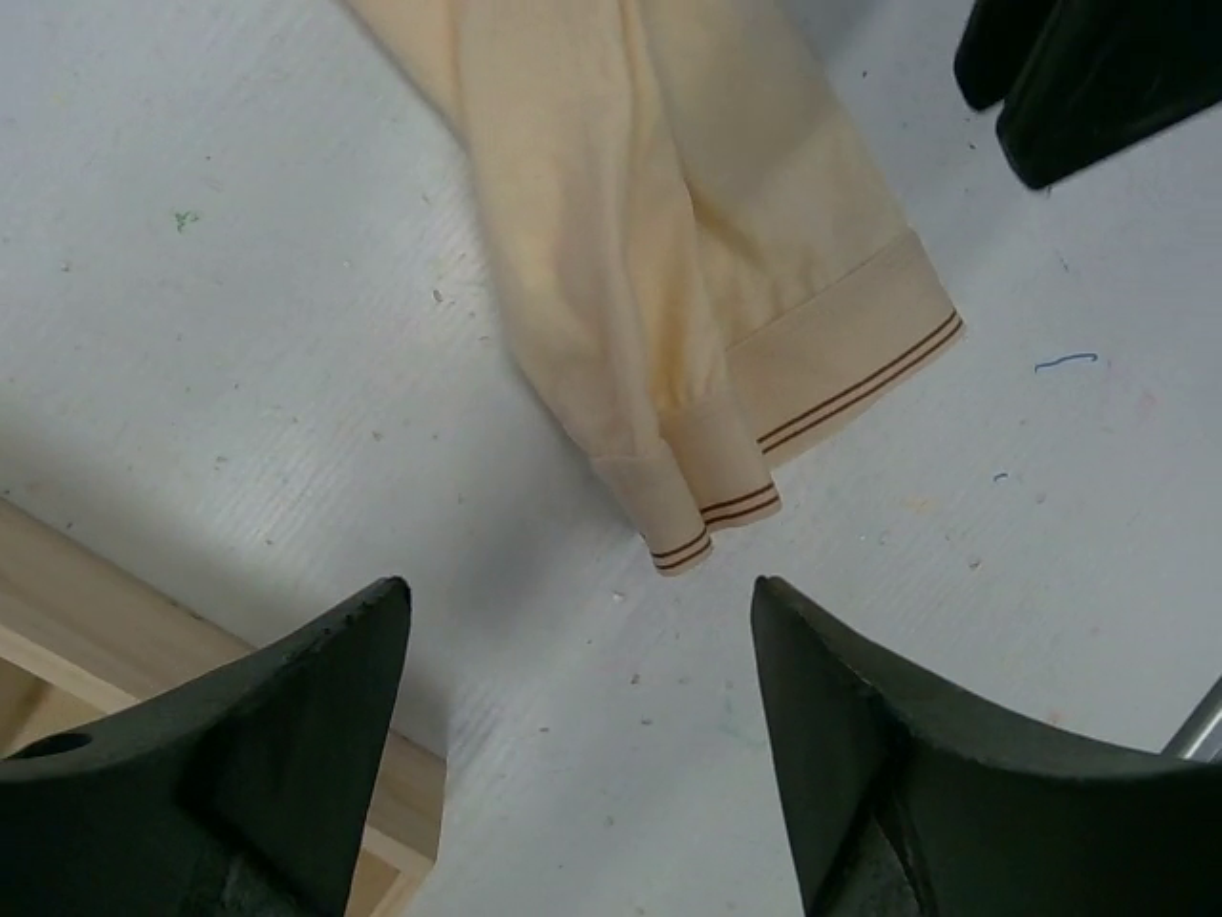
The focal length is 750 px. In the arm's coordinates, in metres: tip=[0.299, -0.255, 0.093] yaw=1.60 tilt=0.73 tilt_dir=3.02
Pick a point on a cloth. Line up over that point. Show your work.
Cloth: at (625, 243)
Where the gripper would land: (558, 512)
Offset right in the picture ≈ 0.016 m
Offset up in the picture ≈ 0.075 m
Picture right, in the arm's axes = (cos(yaw), sin(yaw)) = (cos(1.60), sin(1.60)) = (-0.029, 1.000)
Picture up, in the arm's axes = (-sin(yaw), cos(yaw)) = (-1.000, -0.029)
Move = offset right × picture right + offset up × picture up = 0.016 × (-0.029, 1.000) + 0.075 × (-1.000, -0.029) = (-0.075, 0.014) m
New position = tip + move = (0.299, -0.255) + (-0.075, 0.014) = (0.224, -0.241) m
Distance to move = √((-0.075)² + 0.014²) = 0.076 m
Lined up before the move (within 0.02 m)? 0.076 ≥ 0.02, so no
